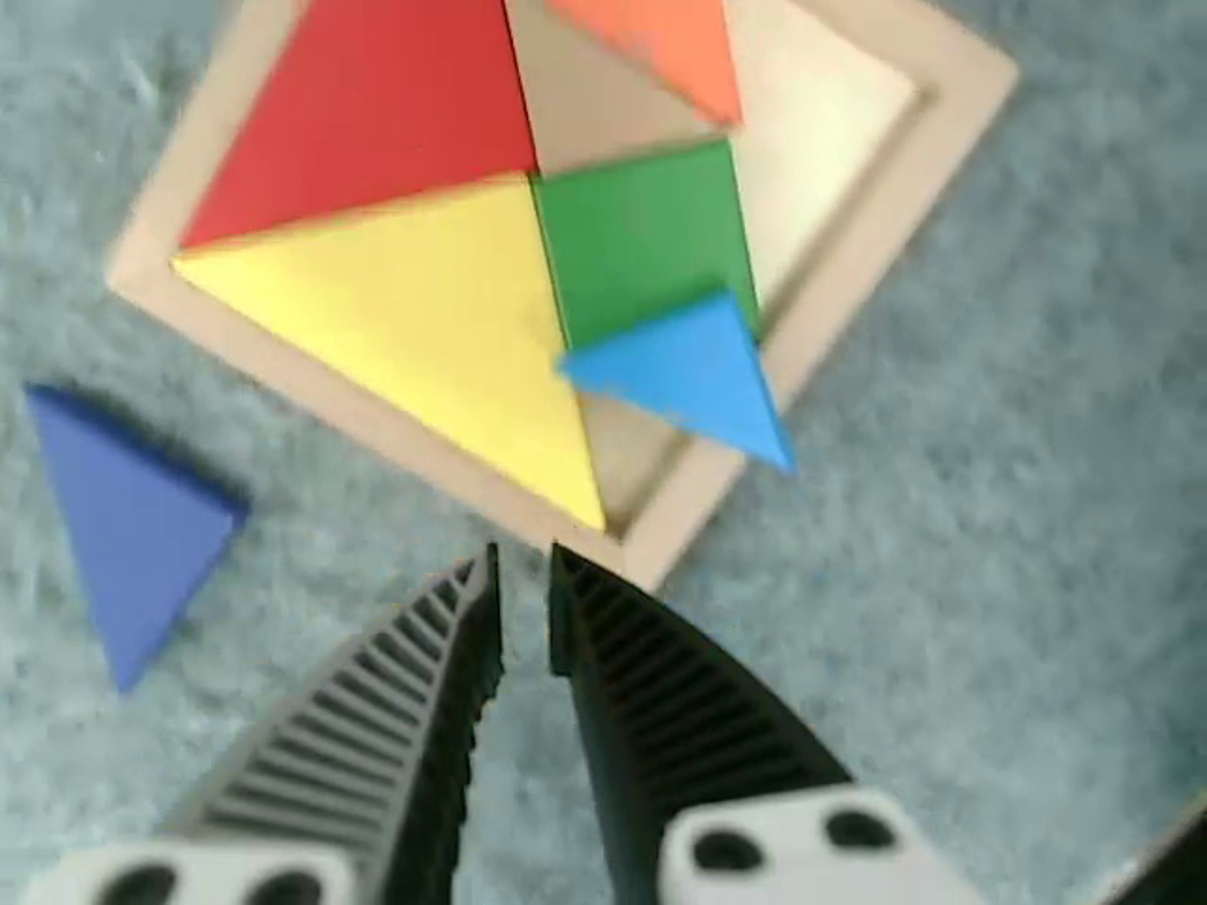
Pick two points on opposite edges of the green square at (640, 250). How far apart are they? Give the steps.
Actual span ≈ 3.5 cm
Edges: (548, 266), (744, 234)
Span in pixels = √((744 - 548)² + (266 - 234)²) = 199 px
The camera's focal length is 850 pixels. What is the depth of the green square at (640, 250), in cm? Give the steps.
Distance = focal length × actual span / span in pixels = 850 × 3.5 / 199 = 14.9 cm
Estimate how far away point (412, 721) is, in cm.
9.1
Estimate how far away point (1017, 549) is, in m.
0.170
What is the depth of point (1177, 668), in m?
0.175
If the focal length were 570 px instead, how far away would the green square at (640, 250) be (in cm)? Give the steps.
Distance = focal length × actual span / span in pixels = 570 × 3.5 / 199 = 10.0 cm
